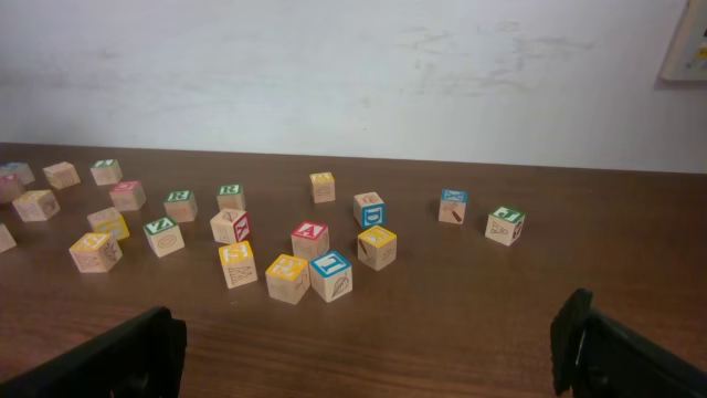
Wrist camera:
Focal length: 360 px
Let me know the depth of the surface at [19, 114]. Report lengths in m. In this image, the depth of the surface at [19, 114] is roughly 0.716m.
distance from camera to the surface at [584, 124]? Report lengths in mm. From where the picture was taken, the surface at [584, 124] is about 562mm away.
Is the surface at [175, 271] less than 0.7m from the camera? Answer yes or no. Yes.
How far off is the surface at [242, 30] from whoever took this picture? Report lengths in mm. Along the camera's viewing axis, the surface at [242, 30] is 572mm out.
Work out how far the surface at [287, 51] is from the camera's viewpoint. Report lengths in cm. The camera is separated from the surface at [287, 51] by 57.7cm.
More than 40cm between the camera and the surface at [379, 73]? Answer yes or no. Yes.
